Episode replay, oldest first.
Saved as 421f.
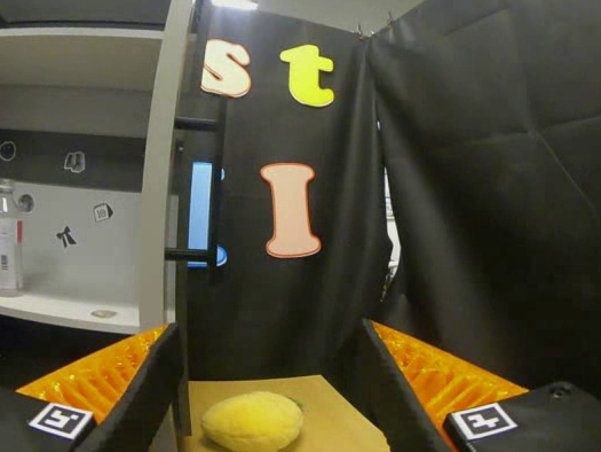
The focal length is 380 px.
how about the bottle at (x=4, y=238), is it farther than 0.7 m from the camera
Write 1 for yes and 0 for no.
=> 0
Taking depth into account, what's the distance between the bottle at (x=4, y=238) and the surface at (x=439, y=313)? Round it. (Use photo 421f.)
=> 0.99 m.
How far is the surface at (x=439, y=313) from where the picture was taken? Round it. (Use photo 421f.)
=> 0.92 m.
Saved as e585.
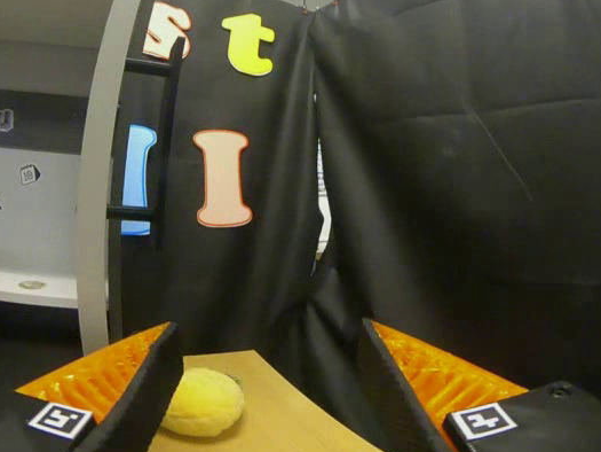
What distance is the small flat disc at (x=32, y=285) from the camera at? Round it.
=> 0.40 m.
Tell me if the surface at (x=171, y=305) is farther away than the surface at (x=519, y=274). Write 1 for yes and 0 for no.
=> 1
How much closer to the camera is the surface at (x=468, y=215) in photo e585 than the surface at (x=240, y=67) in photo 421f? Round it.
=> 0.27 m.
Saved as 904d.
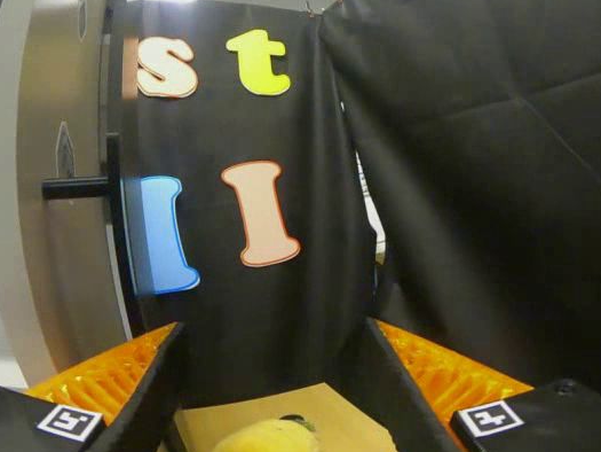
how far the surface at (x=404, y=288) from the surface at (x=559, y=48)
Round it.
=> 0.78 m.
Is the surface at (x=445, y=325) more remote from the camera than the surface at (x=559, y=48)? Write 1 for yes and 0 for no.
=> 1
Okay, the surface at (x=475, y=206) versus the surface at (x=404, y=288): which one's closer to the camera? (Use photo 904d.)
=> The surface at (x=475, y=206).
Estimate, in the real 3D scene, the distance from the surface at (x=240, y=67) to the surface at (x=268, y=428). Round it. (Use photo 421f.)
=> 1.09 m.
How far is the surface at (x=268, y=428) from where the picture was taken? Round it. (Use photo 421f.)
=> 0.51 m.
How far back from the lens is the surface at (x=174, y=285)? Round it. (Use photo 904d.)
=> 0.78 m.
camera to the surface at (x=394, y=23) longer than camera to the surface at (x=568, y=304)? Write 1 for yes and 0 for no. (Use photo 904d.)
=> 1
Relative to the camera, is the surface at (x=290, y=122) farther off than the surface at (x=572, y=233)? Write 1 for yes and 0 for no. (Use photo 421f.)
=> 1
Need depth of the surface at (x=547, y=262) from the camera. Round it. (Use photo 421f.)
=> 0.68 m.
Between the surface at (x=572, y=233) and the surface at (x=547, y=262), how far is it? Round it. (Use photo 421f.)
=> 0.09 m.
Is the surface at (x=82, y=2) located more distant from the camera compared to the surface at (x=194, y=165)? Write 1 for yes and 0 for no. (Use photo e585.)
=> 0
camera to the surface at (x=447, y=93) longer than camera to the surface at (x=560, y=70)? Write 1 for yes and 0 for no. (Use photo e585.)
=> 1
